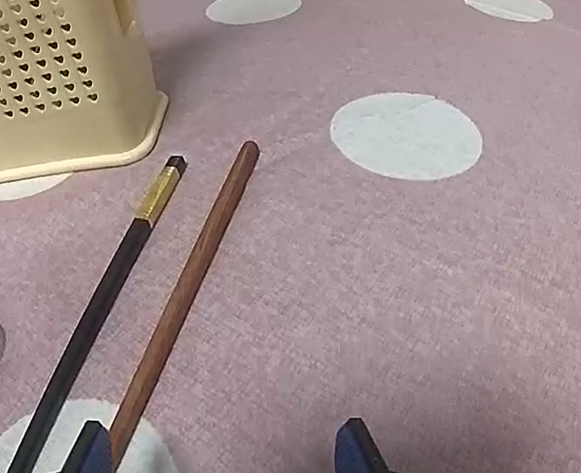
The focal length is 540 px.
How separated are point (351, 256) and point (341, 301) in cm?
2.0

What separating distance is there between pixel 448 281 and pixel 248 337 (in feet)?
0.233

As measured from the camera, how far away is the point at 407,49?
0.300 meters

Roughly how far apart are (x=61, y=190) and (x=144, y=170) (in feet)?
0.137

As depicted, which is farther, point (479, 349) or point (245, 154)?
point (245, 154)

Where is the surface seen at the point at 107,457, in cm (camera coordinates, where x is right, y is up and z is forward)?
(-4.1, -4.9, 10.7)

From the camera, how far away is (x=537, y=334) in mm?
161

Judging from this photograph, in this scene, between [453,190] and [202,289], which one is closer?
[202,289]

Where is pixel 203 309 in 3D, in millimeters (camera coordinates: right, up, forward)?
(-29, -25, 179)

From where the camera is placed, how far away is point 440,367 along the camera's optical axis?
0.157m

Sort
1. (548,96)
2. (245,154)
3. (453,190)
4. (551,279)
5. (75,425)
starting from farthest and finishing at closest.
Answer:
(548,96)
(245,154)
(453,190)
(551,279)
(75,425)

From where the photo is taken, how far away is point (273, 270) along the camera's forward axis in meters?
0.189

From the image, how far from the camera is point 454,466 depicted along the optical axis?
13.4 centimetres

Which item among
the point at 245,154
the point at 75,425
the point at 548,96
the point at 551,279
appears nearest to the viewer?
the point at 75,425

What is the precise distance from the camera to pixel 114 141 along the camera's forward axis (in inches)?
9.35

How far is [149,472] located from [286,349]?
0.057 metres

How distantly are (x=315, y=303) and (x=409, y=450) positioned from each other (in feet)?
0.194

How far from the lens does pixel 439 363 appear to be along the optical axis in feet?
0.517

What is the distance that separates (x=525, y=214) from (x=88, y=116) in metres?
0.191

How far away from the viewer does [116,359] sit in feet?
0.550

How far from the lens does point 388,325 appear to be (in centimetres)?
16.9

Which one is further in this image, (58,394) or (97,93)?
(97,93)

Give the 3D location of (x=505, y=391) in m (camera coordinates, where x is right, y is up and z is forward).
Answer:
(0.066, -0.045, 0.148)
